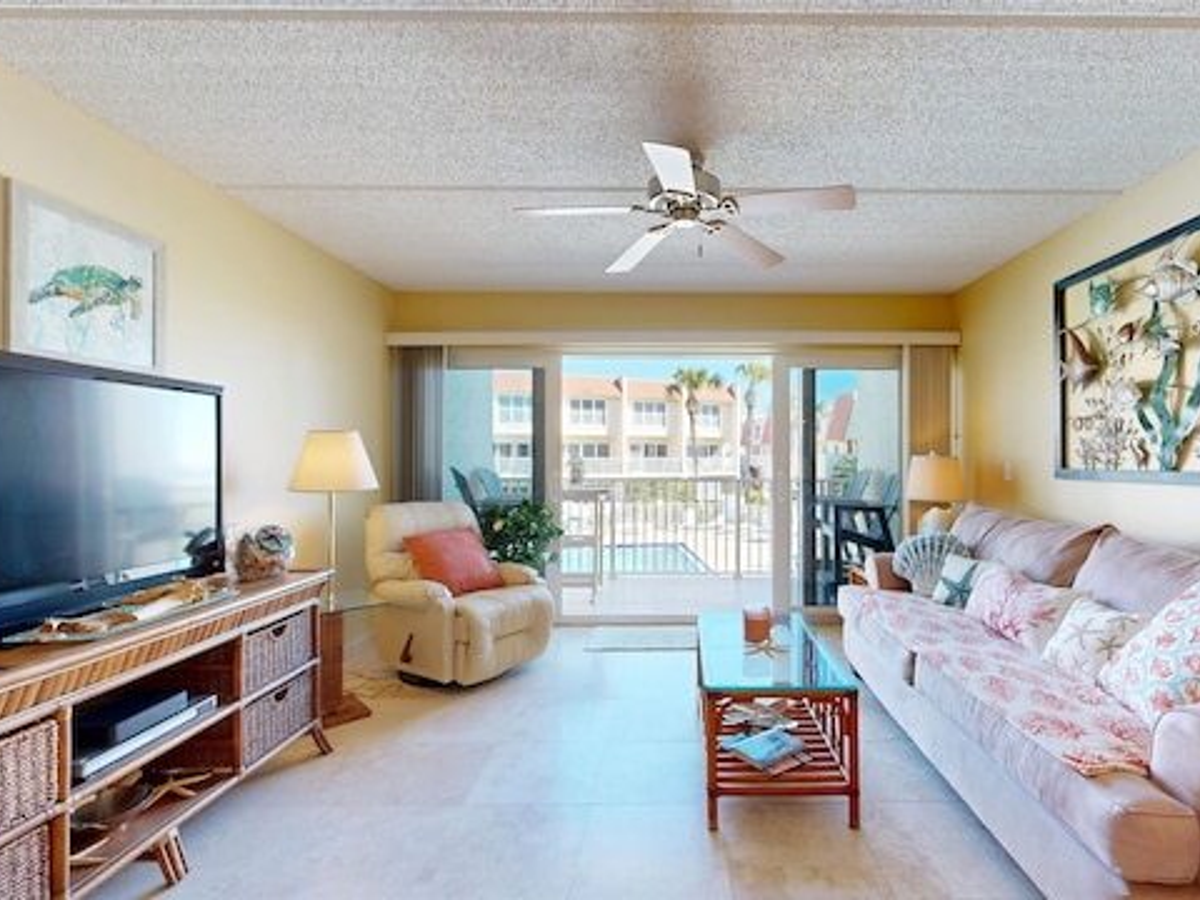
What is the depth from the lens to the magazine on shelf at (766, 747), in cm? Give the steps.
Edges: (730, 754), (801, 738)
Actual size parallel to the image plane ≈ 25.1 cm
Size in the image = sqrt((801 - 730)^2 + (754 - 738)^2) = 73 px
Focal length ≈ 650 px
Depth = focal length * actual size / size in the image = 650 * 25.1 / 73 = 223.5 cm
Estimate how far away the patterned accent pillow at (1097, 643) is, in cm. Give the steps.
Edges: (1111, 607), (1070, 675)
Actual size parallel to the image plane ≈ 25.8 cm
Size in the image = sqrt((1111 - 1070)^2 + (675 - 607)^2) = 79 px
Depth = focal length * actual size / size in the image = 650 * 25.8 / 79 = 212.3 cm
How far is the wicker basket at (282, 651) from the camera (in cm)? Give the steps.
Edges: (310, 606), (241, 695)
Actual size parallel to the image plane ≈ 40.5 cm
Size in the image = sqrt((310 - 241)^2 + (695 - 606)^2) = 113 px
Depth = focal length * actual size / size in the image = 650 * 40.5 / 113 = 233.0 cm
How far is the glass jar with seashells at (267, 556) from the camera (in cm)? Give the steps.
Edges: (234, 553), (293, 553)
Actual size parallel to the image plane ≈ 23.2 cm
Size in the image = 293 - 234 = 59 px
Depth = focal length * actual size / size in the image = 650 * 23.2 / 59 = 255.6 cm
